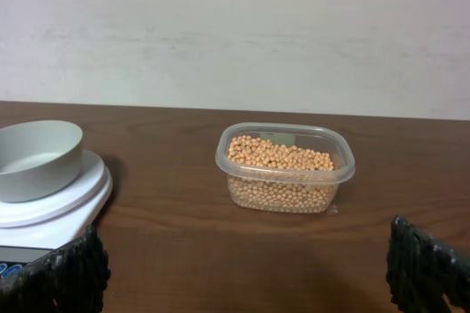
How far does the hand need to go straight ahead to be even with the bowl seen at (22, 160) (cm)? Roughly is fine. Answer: 25 centimetres
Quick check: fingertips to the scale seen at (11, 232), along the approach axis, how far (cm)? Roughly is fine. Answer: 16 centimetres
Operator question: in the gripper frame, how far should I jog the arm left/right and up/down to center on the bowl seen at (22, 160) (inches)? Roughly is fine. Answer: 11 inches left and 3 inches down
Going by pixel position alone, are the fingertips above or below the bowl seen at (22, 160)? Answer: below
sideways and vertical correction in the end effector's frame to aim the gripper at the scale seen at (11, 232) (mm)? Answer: 233 millimetres left and 123 millimetres down
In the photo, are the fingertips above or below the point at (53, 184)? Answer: below
